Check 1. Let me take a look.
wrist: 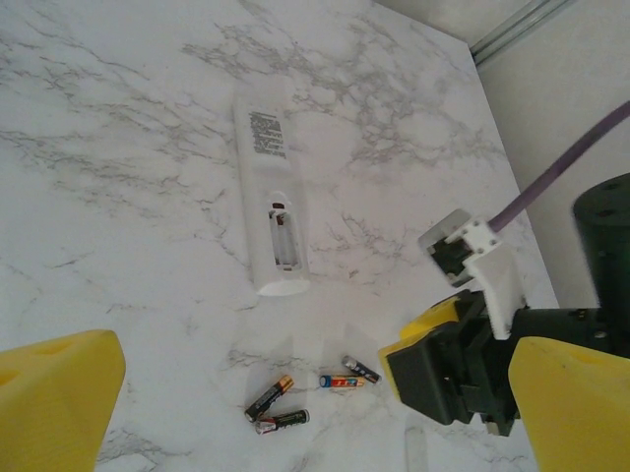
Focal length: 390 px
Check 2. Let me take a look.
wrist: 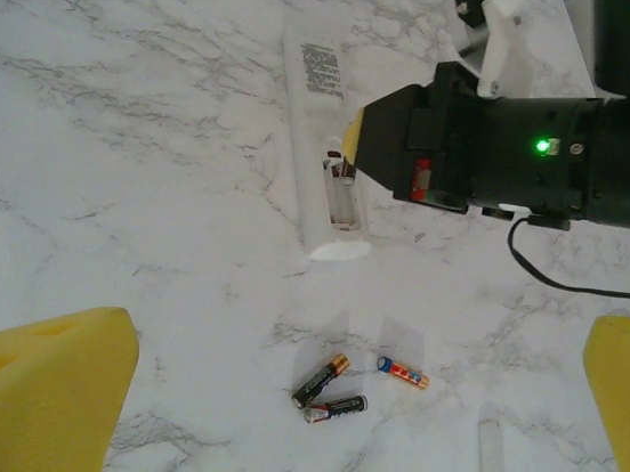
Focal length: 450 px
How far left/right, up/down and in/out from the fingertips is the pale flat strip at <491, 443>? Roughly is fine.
Right 0.10 m, down 0.27 m, forward 0.14 m.
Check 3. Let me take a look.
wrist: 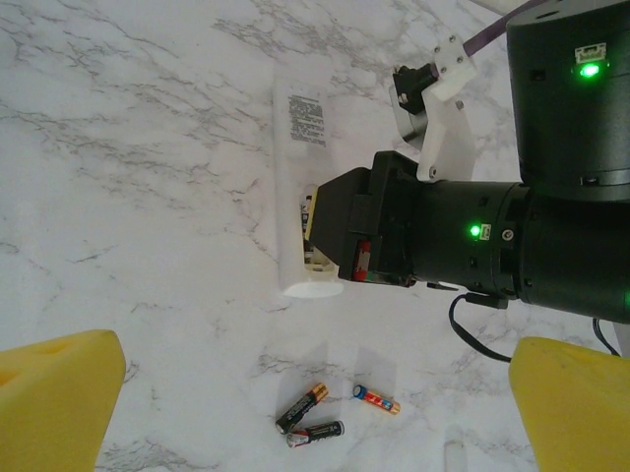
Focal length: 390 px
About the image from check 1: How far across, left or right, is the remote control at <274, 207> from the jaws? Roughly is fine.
Left 0.04 m.
